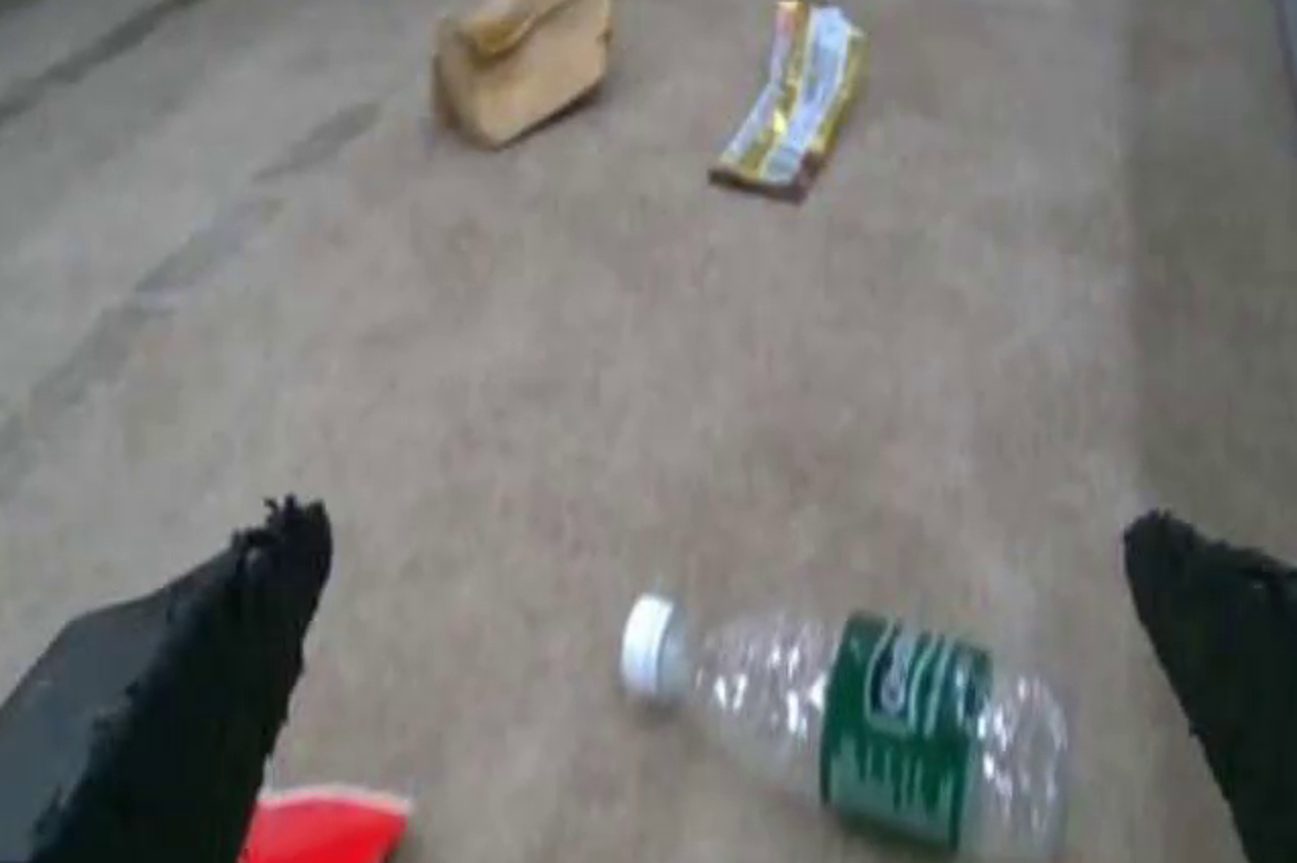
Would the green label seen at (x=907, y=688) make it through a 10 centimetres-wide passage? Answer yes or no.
Yes.
